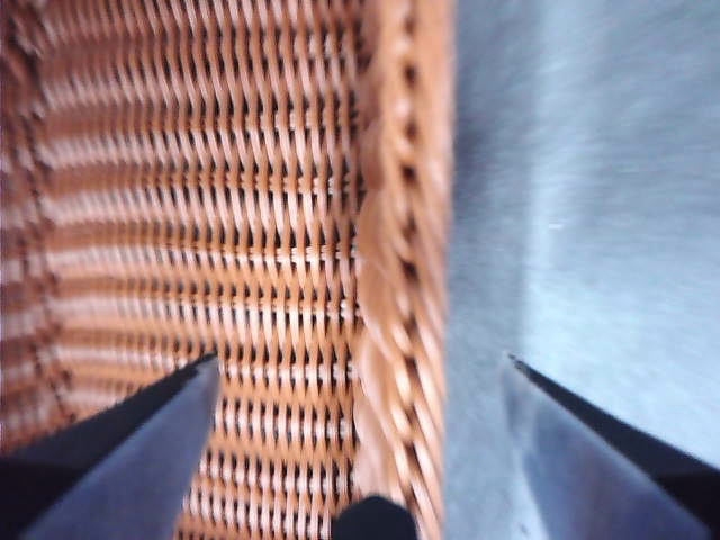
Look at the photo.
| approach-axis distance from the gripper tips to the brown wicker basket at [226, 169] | 6.8 cm. |
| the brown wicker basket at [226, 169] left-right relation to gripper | Left. |
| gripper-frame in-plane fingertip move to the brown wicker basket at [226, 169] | Left 5.1 cm, then up 4.0 cm. |
